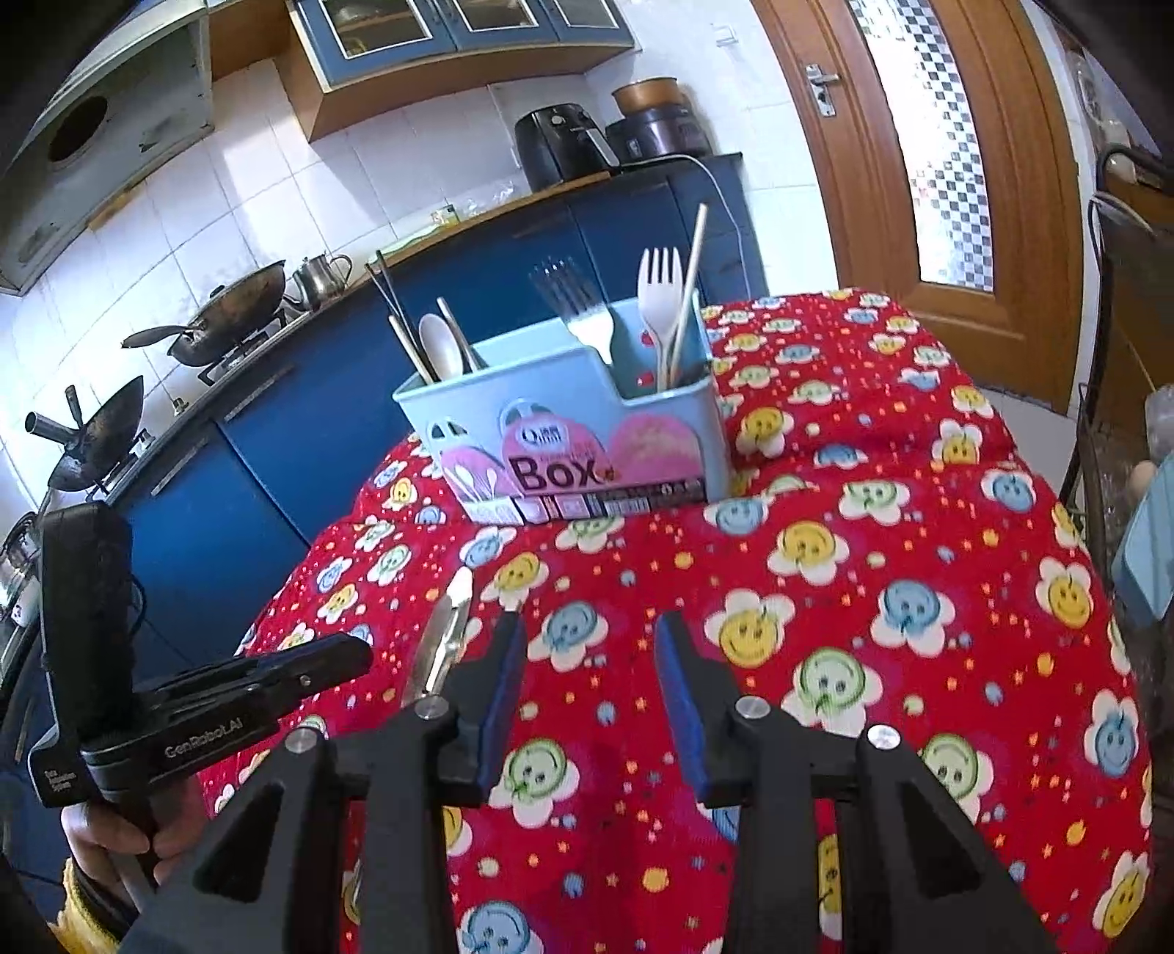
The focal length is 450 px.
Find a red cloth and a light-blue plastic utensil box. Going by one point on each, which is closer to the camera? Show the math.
Red cloth: pixel (899, 555), depth ≈ 17.3 cm
Light-blue plastic utensil box: pixel (536, 439), depth ≈ 24.8 cm
Compare the depths: 17.3 < 24.8
Closer: red cloth
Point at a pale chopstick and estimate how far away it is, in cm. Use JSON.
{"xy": [703, 210], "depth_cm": 19.8}
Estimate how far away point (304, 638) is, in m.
0.288
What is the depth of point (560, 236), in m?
0.873
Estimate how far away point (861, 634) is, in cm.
15.6
